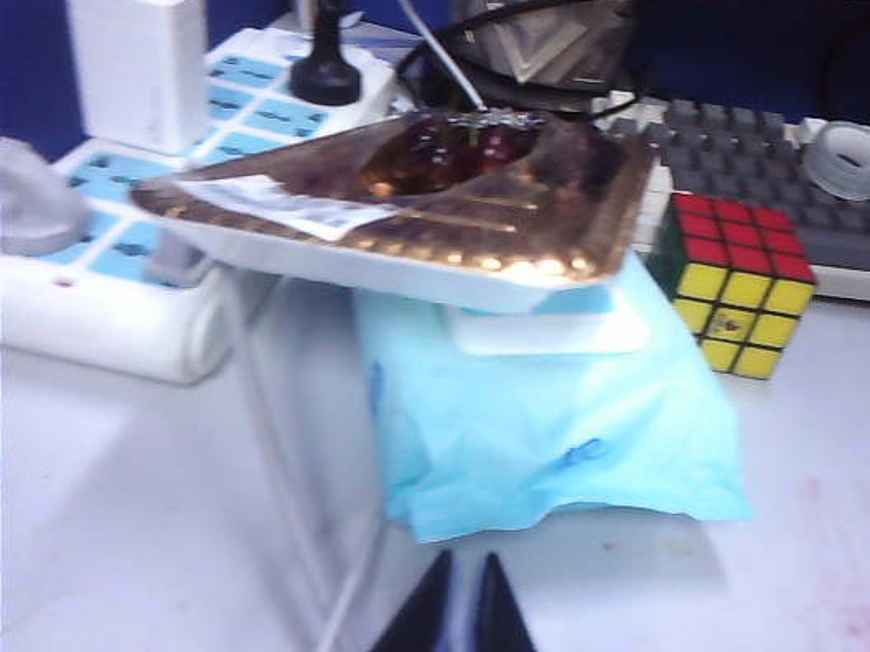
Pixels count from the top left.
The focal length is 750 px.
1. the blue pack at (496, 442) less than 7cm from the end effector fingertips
No
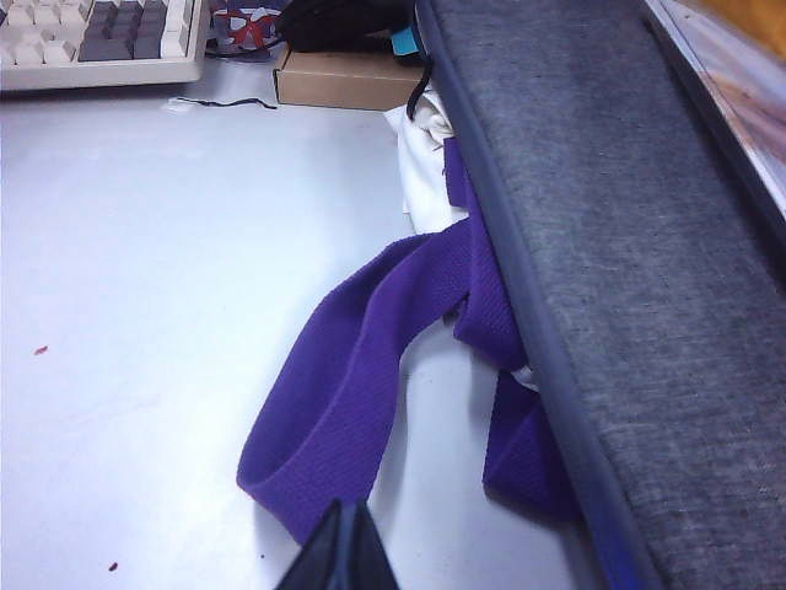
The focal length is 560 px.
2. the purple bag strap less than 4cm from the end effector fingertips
No
